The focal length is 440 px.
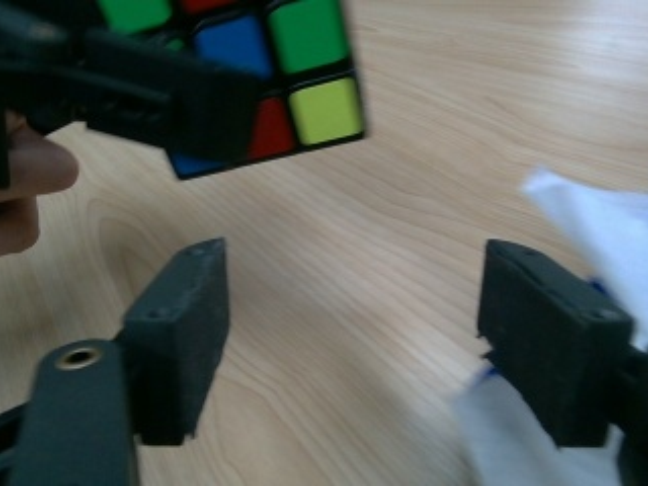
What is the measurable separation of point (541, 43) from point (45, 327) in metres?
0.357

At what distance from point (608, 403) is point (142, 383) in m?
0.071

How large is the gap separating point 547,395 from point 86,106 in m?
0.110

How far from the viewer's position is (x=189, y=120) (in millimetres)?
102

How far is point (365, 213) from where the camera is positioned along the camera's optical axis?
0.222 meters

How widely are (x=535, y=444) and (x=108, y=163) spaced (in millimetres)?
314

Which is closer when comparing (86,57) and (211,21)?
(86,57)

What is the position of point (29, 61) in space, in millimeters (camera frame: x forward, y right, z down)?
(93, -63, -39)

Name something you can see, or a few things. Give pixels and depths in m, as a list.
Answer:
- cube (282, 75): 0.130 m

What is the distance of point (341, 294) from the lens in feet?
0.619

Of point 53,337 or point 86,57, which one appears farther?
point 53,337

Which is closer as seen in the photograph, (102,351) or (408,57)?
(102,351)

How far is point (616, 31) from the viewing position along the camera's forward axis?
0.302m

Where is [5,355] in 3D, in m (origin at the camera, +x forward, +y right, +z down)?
(0.203, -0.150, 0.053)

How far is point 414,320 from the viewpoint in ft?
0.565

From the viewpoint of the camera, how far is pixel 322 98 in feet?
0.435

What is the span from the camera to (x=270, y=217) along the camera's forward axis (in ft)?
0.773

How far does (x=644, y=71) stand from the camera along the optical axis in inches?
10.24
